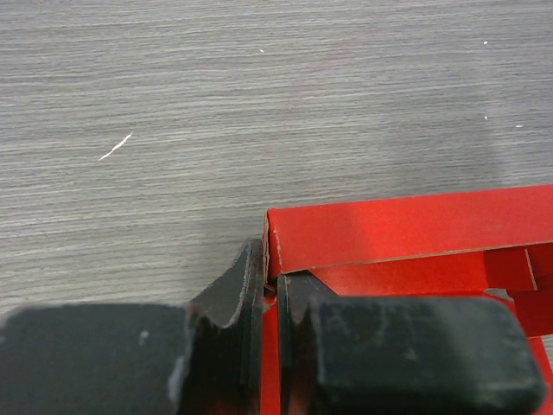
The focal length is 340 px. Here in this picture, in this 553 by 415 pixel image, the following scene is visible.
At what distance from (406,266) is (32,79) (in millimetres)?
255

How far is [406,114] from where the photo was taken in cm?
21.7

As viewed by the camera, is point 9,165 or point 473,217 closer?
point 473,217

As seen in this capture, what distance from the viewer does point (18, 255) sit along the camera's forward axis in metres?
0.190

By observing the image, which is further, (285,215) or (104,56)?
(104,56)

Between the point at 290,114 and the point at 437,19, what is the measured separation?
12.9cm

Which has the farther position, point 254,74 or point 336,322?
point 254,74

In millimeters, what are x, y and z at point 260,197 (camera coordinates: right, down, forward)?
(-10, -7, 202)

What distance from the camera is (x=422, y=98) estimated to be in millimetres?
220

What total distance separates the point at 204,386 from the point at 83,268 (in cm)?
18.2

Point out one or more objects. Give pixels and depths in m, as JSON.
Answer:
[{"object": "paper box", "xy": [406, 223], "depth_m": 0.108}]

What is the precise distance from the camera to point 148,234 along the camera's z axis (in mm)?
195

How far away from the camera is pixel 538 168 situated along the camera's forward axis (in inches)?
8.30

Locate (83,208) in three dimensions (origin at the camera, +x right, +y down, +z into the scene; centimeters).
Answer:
(-11.3, 0.0, 19.7)

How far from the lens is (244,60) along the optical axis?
0.732 feet

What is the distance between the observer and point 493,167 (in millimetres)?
210

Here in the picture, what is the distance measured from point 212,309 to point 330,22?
223mm

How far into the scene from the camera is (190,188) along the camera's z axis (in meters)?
0.202
